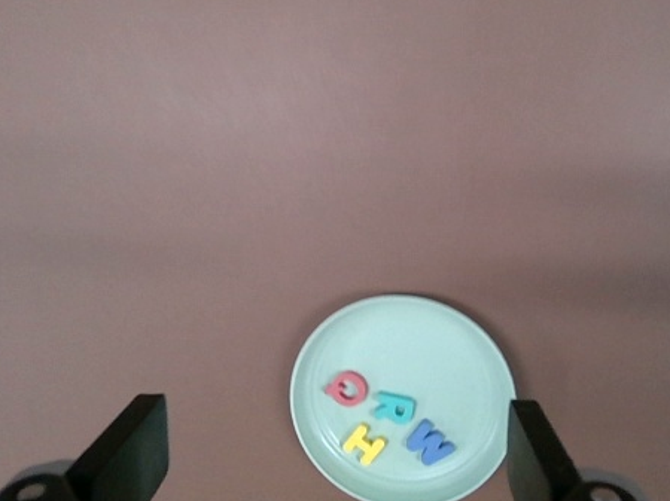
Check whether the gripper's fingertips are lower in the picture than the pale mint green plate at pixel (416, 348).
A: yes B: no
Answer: A
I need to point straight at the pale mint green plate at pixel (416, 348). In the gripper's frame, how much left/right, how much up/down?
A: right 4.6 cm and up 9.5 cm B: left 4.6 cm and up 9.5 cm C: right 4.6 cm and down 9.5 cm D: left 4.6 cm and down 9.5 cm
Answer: C
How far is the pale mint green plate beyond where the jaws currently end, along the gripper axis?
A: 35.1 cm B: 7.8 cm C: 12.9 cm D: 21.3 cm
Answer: A
